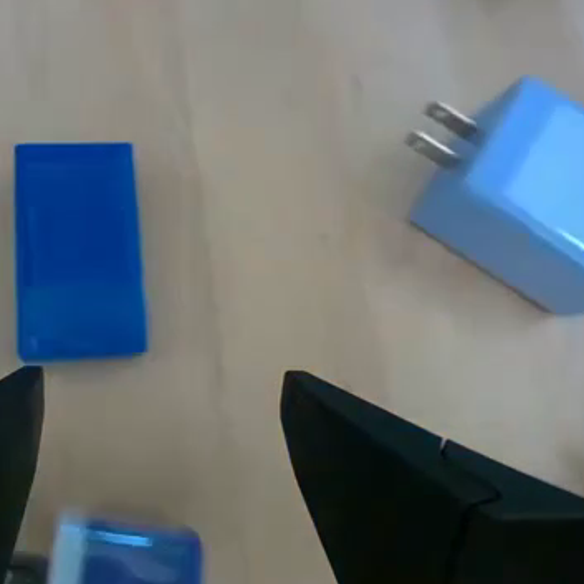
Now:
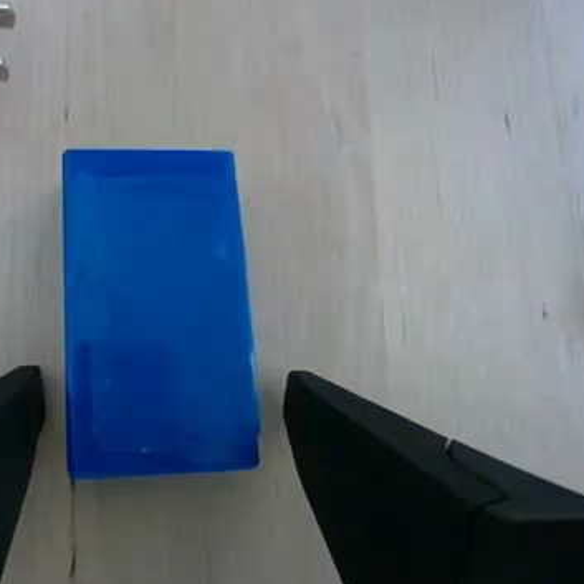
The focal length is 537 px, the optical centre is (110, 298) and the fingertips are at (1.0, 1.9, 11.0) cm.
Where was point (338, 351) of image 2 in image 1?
[187, 277]
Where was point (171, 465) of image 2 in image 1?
[90, 354]
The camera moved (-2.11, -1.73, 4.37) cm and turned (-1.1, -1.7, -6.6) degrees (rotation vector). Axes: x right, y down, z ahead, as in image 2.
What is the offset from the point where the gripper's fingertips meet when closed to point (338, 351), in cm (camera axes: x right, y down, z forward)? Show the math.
In image 1: (187, 277)
Lens distortion: small
With the camera's turn undone = (187, 277) rotated by (1.1, 1.7, 6.6) degrees = (206, 277)
Disparity in x = 206 - 338 = -132 px
Pixels from centre = 206 - 110 = 96 px
Depth = (focal length * move right - pixels from centre * move ahead) / disparity = (537 * (-2.11) - 96 * 4.37) / (-132) = (-1133.07 - 419.52) / (-132) = -1552.59 / (-132) = 11.8 cm
Right of the camera = (x - centre x) * depth / focal length = (338 - 110) * 11.8 / 537 = 5.0 cm
Down from the camera = (y - centre y) * depth / focal length = (351 - 298) * 11.8 / 537 = 1.2 cm
From the fingertips = (right, down, depth) - fingertips = (5.0, 1.2, 11.8) - (1.0, 1.9, 11.0) = (4.0, -0.7, 0.8) cm
If I closed now, would that point be between the fingertips? maybe
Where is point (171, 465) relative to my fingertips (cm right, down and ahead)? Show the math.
In image 1: (90, 354)
Lens distortion: small
With the camera's turn undone = (90, 354) rotated by (1.1, 1.7, 6.6) degrees = (100, 342)
Disparity in y = 342 - 465 = -123 px
Pixels from centre = 342 - 298 = 44 px
Depth = (focal length * move down - pixels from centre * move ahead) / disparity = (537 * (-1.73) - 44 * 4.37) / (-123) = (-929.01 - 192.28) / (-123) = -1121.29 / (-123) = 9.1 cm
Right of the camera = (x - centre x) * depth / focal length = (171 - 110) * 9.1 / 537 = 1.0 cm
Down from the camera = (y - centre y) * depth / focal length = (465 - 298) * 9.1 / 537 = 2.8 cm
From the fingertips = (right, down, depth) - fingertips = (1.0, 2.8, 9.1) - (1.0, 1.9, 11.0) = (0.0, 0.9, -1.9) cm
If I closed now, would that point be between the fingertips? yes
